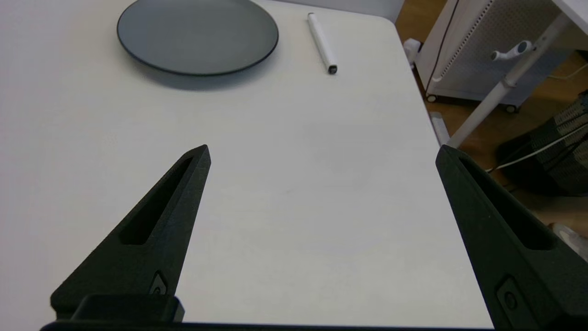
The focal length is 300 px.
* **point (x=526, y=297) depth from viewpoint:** 2.9 in.
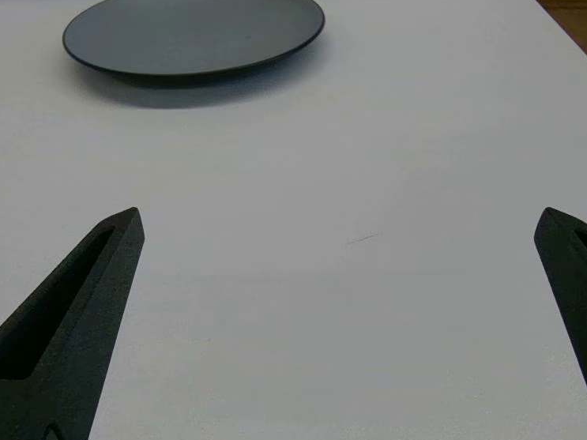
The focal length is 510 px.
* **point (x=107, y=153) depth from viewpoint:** 13.3 in.
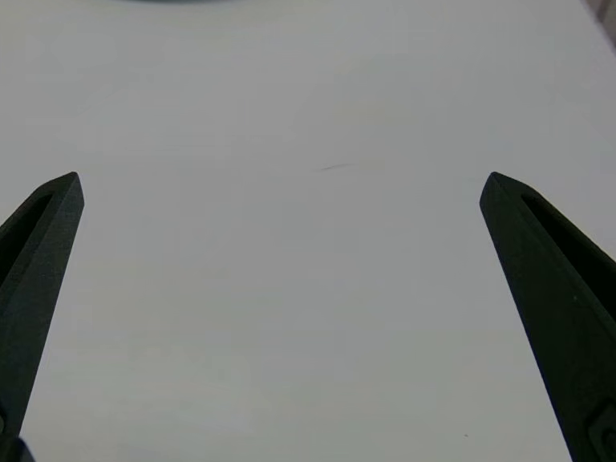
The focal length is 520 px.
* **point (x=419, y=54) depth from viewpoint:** 14.2 in.
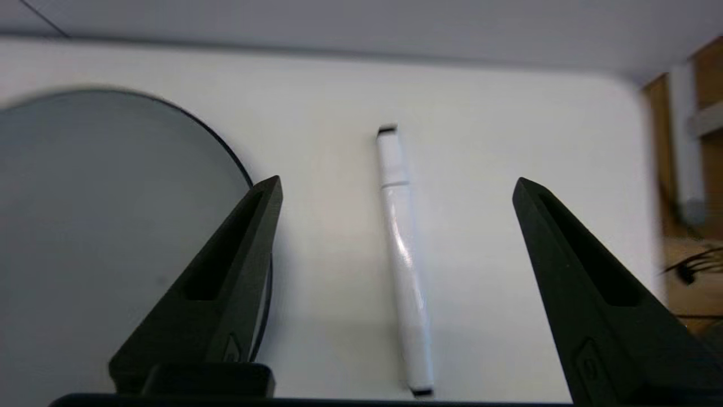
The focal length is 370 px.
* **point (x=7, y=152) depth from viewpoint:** 8.8 in.
